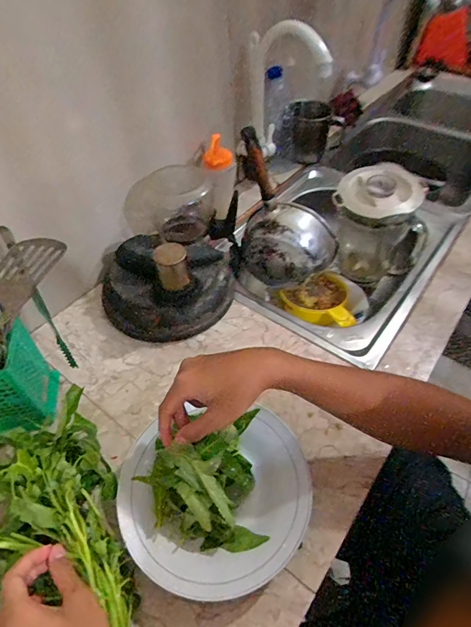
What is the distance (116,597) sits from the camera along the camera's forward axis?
1.276 ft

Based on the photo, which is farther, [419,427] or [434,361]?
[434,361]

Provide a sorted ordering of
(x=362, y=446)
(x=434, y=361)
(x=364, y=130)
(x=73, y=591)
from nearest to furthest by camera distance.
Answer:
(x=73, y=591) < (x=362, y=446) < (x=434, y=361) < (x=364, y=130)

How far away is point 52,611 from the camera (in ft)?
1.03

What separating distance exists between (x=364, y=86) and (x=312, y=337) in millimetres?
984

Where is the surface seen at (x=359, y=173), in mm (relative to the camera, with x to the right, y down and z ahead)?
(228, -258, 707)

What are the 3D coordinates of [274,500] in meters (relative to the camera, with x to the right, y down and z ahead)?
(0.045, 0.220, 0.452)

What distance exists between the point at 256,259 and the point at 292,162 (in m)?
0.37

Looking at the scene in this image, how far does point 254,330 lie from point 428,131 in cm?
95.7

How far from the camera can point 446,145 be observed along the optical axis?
1.19m

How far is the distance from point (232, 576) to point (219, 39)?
33.18 inches

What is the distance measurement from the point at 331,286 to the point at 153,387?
0.42 m

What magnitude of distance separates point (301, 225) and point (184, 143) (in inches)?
11.64

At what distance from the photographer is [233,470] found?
450 mm

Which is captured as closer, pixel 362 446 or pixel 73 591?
pixel 73 591

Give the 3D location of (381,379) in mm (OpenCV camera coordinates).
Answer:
(161, 73, 425)

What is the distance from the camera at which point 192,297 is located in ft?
2.00

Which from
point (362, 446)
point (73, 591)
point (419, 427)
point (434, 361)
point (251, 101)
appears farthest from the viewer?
point (251, 101)

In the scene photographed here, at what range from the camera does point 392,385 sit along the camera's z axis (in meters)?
0.42

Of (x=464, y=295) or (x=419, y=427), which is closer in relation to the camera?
(x=419, y=427)

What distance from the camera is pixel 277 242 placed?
26.00 inches

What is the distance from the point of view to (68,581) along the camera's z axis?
0.35 m

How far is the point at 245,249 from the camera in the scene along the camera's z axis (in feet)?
2.32
